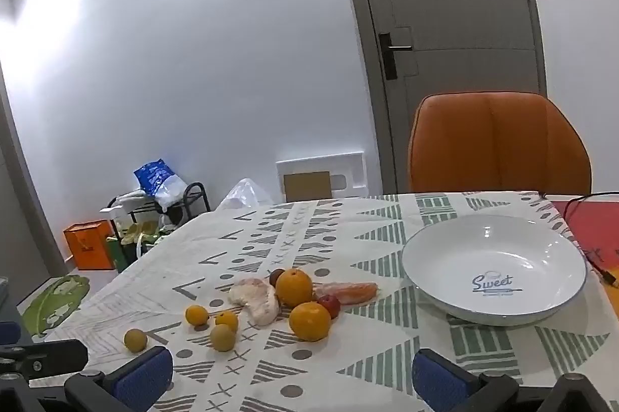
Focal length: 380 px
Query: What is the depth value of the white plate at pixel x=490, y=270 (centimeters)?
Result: about 39 cm
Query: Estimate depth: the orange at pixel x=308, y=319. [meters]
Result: about 0.35 m
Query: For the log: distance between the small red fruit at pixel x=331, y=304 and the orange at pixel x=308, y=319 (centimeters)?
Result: about 4 cm
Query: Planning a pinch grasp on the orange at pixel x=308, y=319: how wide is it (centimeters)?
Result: about 4 cm
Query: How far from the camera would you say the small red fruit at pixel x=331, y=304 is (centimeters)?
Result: about 38 cm
